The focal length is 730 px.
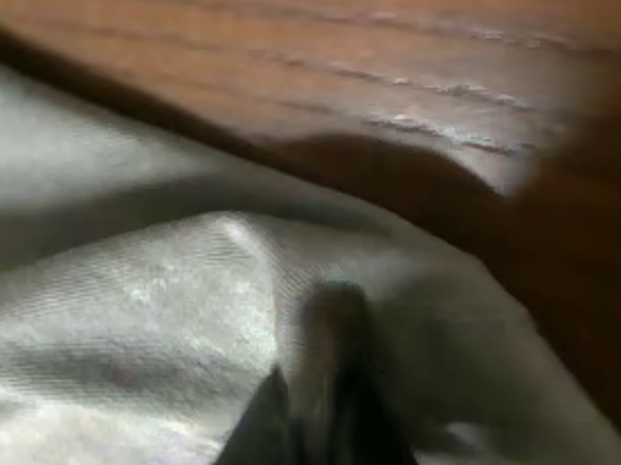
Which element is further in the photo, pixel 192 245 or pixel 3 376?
pixel 3 376

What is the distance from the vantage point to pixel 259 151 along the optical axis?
97 millimetres

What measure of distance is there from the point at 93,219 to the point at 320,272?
41 mm

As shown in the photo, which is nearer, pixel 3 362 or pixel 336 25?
pixel 336 25

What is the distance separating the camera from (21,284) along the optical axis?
0.388 feet

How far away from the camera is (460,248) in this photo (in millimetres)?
87

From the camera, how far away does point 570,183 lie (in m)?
0.079

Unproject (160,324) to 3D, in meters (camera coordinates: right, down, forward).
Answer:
(-0.022, 0.013, 0.108)

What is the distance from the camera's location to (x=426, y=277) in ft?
0.288

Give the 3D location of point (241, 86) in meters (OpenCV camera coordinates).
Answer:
(-0.009, -0.019, 0.095)

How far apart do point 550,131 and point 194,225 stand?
4.8cm

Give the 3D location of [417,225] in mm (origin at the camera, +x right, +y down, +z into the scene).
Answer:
(13, -1, 89)

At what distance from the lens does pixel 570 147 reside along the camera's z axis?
3.05 inches

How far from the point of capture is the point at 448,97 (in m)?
0.082

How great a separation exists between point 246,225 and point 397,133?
2.3 cm

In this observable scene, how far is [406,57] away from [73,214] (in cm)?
6.0

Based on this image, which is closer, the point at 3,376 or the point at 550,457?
the point at 550,457

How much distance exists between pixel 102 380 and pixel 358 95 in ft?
0.202

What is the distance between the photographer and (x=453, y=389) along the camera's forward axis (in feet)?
0.297

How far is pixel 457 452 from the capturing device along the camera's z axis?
93 millimetres
